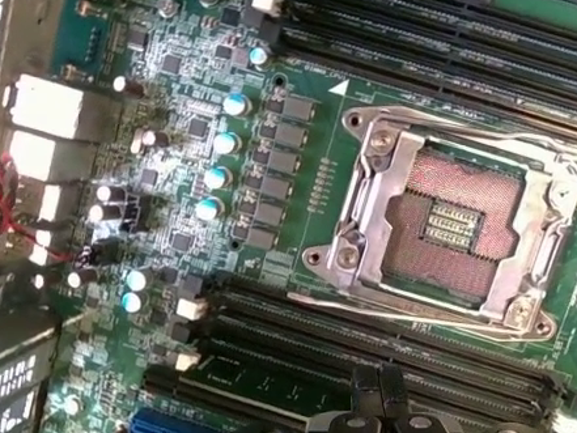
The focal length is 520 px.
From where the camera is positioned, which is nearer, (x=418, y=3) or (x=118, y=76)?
(x=418, y=3)

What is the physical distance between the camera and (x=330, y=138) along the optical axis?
19.9 centimetres

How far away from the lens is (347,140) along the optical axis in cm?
19.8

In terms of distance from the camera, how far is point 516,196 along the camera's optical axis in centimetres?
18.7

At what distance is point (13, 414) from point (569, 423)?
0.702 ft

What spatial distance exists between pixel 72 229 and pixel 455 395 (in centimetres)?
16.9

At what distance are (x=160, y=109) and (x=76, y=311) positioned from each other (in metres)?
0.092

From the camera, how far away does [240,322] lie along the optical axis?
209 mm

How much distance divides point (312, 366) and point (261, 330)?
0.025 metres

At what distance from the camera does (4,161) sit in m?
0.192

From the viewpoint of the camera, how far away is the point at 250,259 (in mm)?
209

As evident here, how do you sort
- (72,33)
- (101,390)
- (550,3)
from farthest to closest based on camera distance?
(101,390), (72,33), (550,3)

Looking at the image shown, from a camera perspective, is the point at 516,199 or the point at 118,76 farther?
the point at 118,76

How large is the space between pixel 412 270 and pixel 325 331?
43 mm

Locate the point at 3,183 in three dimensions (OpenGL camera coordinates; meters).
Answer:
(-0.102, 0.012, -0.196)

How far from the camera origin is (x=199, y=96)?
0.679 feet

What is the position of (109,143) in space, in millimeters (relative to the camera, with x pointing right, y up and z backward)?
(-71, 29, -215)

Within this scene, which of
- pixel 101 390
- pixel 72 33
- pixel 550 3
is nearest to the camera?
pixel 550 3

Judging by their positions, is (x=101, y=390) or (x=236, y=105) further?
(x=101, y=390)

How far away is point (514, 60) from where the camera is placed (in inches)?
7.12

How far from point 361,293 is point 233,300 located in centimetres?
5.2

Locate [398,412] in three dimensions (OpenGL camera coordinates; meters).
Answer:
(0.026, -0.046, -0.118)

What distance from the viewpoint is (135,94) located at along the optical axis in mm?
207
